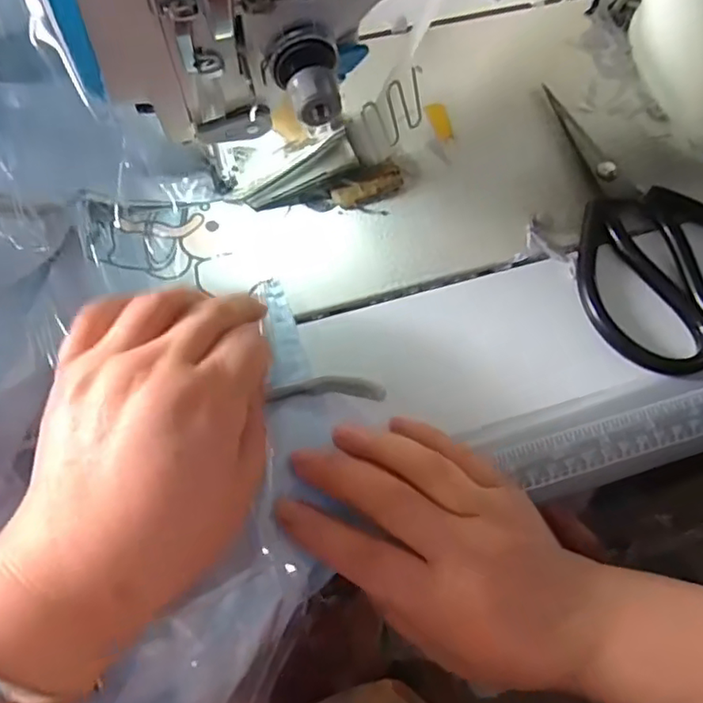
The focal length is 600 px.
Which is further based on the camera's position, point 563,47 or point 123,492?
point 563,47

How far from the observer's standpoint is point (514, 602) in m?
0.245

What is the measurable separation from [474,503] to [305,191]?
0.189 metres

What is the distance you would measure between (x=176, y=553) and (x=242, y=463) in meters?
0.040

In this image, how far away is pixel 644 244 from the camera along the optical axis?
0.336 meters

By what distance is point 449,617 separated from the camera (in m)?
0.246

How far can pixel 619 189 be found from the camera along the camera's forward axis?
337 mm

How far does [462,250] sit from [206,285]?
0.139 m

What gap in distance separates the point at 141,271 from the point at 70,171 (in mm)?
61

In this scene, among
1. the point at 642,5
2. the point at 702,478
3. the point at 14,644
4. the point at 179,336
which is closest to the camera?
the point at 14,644

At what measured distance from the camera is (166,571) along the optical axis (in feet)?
0.672

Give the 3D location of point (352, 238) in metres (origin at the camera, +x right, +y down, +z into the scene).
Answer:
(0.001, -0.062, 0.329)

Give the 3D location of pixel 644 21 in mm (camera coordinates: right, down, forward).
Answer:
(178, -200, 364)

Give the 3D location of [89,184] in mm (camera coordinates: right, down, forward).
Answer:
(-133, -85, 304)

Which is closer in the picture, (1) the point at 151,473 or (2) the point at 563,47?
(1) the point at 151,473

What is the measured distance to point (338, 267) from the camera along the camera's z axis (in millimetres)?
321

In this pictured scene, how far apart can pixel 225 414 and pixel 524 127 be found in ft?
0.841

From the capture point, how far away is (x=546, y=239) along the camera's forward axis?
33.1cm

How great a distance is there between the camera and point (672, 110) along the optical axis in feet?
1.174

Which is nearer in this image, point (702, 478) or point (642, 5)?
point (642, 5)

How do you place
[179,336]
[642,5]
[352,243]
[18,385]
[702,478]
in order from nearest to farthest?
1. [179,336]
2. [18,385]
3. [352,243]
4. [642,5]
5. [702,478]

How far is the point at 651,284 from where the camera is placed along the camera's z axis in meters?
0.319

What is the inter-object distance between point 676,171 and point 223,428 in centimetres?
30.8
